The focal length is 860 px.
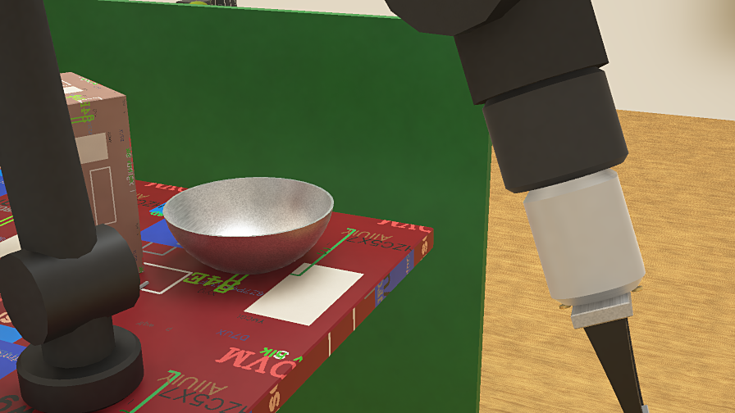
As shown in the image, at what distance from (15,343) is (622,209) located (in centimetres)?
66.6

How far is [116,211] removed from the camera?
943 mm

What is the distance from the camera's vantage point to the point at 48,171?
68.2 centimetres

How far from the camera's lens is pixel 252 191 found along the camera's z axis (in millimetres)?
1083

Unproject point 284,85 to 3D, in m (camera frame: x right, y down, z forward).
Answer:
(-0.132, -0.192, 1.364)

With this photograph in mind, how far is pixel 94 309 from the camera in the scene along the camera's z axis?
71.1cm

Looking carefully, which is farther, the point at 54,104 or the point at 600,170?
the point at 54,104

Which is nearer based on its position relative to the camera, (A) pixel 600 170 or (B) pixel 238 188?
(A) pixel 600 170

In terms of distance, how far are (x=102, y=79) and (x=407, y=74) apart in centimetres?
58.2

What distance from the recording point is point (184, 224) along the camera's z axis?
1.020 metres

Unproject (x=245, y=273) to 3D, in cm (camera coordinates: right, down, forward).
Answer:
(-13.6, 7.5, 96.0)

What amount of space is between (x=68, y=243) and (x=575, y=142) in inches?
18.78

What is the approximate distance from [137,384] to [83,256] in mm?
129

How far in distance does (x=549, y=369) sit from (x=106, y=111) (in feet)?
5.827

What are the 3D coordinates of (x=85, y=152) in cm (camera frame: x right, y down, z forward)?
(-29.6, -5.7, 90.2)

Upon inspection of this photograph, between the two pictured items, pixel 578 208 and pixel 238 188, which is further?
pixel 238 188

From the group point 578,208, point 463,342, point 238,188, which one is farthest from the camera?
point 463,342

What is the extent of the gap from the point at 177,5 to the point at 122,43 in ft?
0.461

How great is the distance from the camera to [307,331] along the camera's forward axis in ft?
2.801

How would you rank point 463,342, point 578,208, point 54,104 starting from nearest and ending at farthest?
point 578,208 → point 54,104 → point 463,342

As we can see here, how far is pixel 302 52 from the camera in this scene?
4.367 feet

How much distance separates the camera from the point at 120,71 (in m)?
1.493

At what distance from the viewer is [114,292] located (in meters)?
0.720
